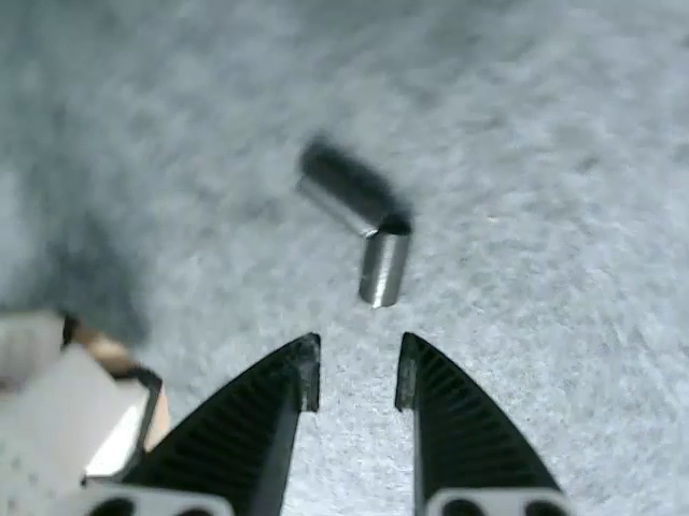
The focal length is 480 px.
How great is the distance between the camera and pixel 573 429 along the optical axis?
236 mm

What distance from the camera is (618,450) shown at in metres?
0.239

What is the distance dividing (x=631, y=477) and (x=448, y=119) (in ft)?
0.666

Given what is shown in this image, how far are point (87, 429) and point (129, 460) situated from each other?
0.157 feet

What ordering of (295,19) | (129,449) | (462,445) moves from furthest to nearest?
(129,449) > (295,19) > (462,445)

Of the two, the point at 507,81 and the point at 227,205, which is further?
the point at 227,205

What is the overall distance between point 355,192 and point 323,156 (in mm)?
20

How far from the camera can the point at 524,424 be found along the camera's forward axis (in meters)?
0.237

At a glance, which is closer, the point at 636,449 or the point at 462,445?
the point at 462,445

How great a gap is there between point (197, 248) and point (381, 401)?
0.114 metres

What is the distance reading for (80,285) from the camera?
8.93 inches

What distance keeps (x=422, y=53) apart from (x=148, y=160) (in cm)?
11.6

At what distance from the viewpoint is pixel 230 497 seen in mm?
78

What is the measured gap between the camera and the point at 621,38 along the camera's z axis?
0.167 metres

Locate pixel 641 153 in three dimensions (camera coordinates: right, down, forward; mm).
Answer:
(106, -39, 182)

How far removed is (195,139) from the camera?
19.3 cm

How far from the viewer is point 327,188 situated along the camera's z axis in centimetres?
18.9

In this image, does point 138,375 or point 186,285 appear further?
point 138,375

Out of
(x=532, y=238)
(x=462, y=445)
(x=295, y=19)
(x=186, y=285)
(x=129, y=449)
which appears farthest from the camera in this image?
(x=129, y=449)

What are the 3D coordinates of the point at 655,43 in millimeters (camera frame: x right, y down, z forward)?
(102, -74, 167)

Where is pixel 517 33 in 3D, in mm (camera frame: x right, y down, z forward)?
(55, -78, 169)

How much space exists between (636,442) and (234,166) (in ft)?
0.746

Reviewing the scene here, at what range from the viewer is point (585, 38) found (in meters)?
0.168
